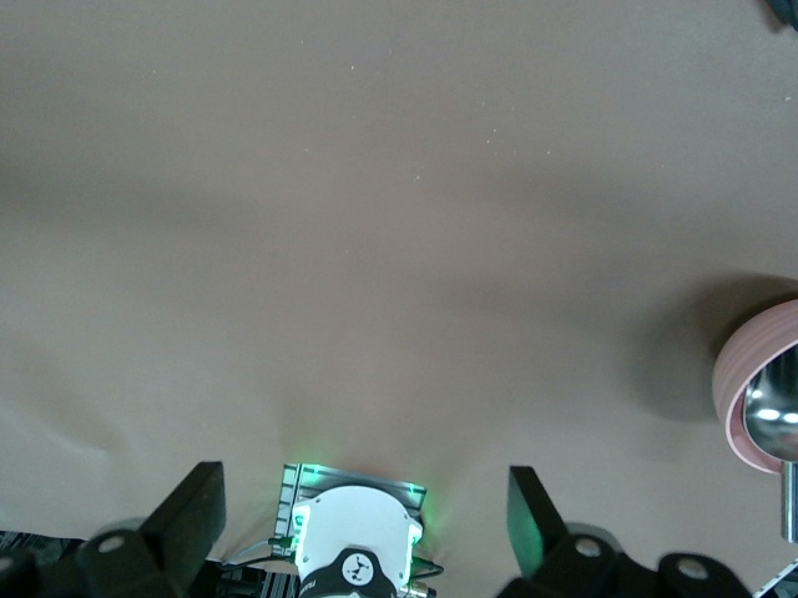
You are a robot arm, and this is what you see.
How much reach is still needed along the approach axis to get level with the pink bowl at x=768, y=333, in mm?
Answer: 272
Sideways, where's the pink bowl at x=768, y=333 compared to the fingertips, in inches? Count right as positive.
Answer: 13.7
